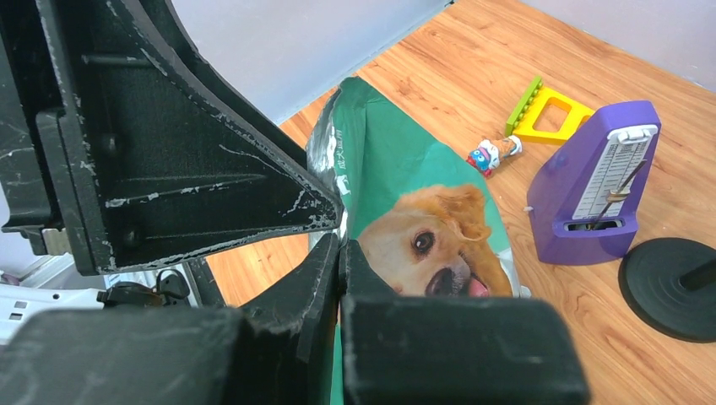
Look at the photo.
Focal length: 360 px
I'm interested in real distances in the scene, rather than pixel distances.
Input: Between point (x=677, y=309) and point (x=225, y=58), how far is it? Roughly is fine.
Output: around 0.68 m
Input: Work out how far point (x=323, y=304) is from point (x=328, y=186). Roughly is fine.
Output: around 0.07 m
Input: Assess if point (x=521, y=179) is at a larger distance from the camera than point (x=323, y=304). Write 1 for yes and 0 for no.
Output: 1
Input: Depth-wise, how much farther is point (x=642, y=78) than point (x=677, y=309)? Roughly is fine.
Output: around 0.15 m
Input: how far away is point (x=626, y=244) from the camera in this shot
Roughly is fine.
Output: around 0.39 m
Input: Is point (x=225, y=58) less than 1.2 m away from where the picture was taken? Write 1 for yes and 0 for no.
Output: 1
Input: Estimate the true distance between point (x=626, y=244) and point (x=521, y=179). Roughly is fine.
Output: around 0.15 m
